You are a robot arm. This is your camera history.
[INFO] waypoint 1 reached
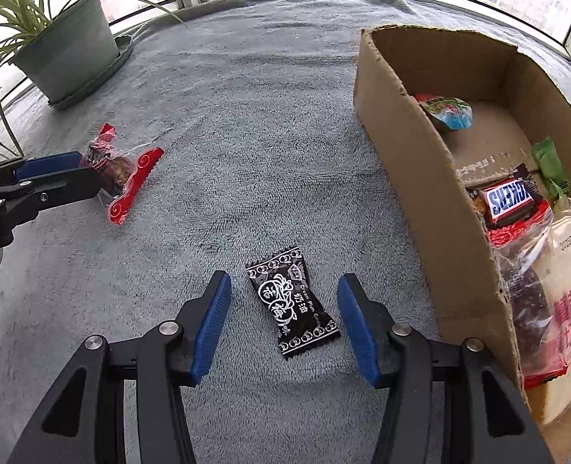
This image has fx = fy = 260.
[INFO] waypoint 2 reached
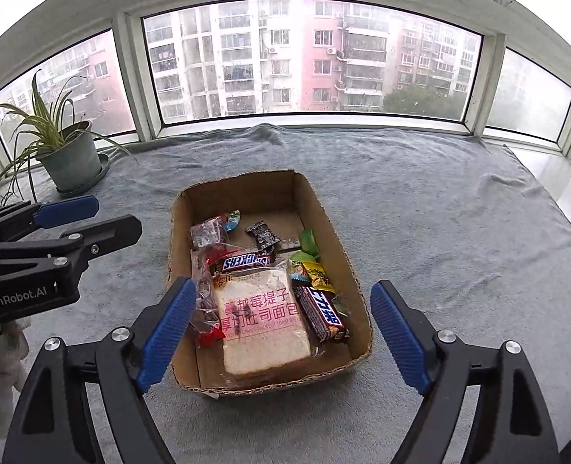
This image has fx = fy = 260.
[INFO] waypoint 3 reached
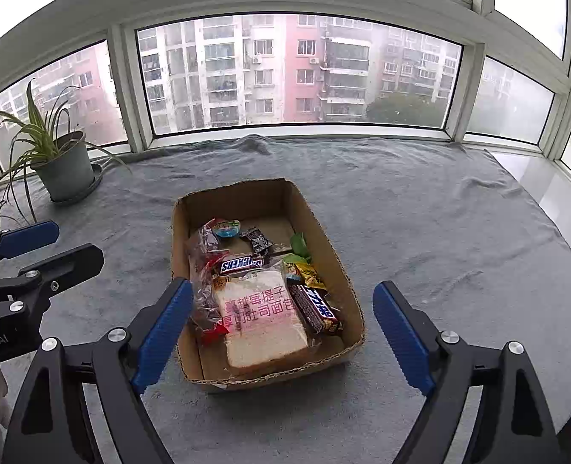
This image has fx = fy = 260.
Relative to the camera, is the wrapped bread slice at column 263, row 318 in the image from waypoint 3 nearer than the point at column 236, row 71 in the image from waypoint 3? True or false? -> true
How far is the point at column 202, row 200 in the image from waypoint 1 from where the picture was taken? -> The depth is 14.9 cm.
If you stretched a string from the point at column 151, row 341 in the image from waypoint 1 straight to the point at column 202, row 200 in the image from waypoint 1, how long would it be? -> It comes to 9.8 cm.
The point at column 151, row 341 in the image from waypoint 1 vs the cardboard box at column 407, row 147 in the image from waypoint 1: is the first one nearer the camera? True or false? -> true
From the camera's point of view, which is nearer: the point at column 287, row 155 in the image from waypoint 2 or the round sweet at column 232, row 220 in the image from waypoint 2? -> It looks like the round sweet at column 232, row 220 in the image from waypoint 2 is nearer.
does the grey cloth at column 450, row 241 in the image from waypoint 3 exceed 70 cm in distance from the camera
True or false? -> false
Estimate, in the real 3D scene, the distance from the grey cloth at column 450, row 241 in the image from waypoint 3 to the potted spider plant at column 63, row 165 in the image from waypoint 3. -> Roughly 73.1 cm in a straight line.
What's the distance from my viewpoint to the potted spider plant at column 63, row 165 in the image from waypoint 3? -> Roughly 36.8 cm.
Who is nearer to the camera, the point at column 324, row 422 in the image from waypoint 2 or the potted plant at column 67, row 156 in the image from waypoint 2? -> That would be the point at column 324, row 422 in the image from waypoint 2.
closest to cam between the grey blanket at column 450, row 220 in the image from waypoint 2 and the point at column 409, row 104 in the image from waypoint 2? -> The grey blanket at column 450, row 220 in the image from waypoint 2 is nearer.
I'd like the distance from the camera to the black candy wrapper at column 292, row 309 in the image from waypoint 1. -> Looks like 12.0 cm.
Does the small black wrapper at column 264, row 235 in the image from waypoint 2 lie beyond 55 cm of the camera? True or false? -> false
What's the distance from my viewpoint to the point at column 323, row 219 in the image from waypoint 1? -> The depth is 13.9 cm.
